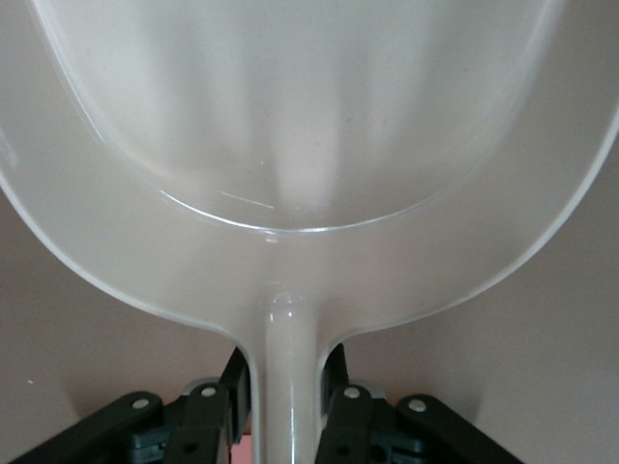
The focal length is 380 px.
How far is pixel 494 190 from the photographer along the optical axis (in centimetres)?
16.3

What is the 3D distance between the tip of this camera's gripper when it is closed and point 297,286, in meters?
0.040

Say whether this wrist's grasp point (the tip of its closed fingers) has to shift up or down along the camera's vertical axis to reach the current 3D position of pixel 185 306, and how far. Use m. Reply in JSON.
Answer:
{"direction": "up", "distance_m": 0.034}

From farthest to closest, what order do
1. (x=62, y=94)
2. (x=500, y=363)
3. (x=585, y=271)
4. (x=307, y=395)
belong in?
(x=500, y=363) → (x=585, y=271) → (x=62, y=94) → (x=307, y=395)

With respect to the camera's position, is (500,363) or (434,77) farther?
(500,363)

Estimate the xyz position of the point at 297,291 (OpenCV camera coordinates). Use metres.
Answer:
(-0.007, 0.025, 0.166)

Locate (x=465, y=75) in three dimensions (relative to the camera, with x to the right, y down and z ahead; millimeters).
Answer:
(69, -72, 167)

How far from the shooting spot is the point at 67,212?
144 mm

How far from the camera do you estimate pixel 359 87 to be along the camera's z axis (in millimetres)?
170

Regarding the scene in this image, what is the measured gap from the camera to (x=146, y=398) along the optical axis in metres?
0.112

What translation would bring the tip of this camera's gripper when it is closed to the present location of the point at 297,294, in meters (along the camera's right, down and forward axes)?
(0.004, -0.037, 0.001)

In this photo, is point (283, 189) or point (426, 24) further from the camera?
point (283, 189)

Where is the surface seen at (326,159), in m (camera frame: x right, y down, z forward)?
(0.007, -0.038, 0.184)

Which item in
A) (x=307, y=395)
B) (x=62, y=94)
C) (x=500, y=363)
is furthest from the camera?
(x=500, y=363)

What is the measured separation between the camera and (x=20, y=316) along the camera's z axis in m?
0.256

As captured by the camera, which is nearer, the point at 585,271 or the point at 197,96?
the point at 197,96

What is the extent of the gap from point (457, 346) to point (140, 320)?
0.758ft

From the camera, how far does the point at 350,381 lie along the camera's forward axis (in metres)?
0.129

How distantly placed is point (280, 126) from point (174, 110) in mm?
49

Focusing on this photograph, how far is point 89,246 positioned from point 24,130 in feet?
0.161

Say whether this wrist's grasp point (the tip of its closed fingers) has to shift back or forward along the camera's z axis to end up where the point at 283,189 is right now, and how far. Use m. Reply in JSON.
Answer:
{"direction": "forward", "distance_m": 0.026}

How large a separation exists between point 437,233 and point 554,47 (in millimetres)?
87

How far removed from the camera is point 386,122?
17.7 centimetres

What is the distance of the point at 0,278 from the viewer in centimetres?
24.2

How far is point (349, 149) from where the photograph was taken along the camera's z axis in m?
0.182

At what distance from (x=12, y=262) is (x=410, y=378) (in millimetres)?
290

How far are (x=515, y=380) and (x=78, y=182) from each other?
1.076 feet
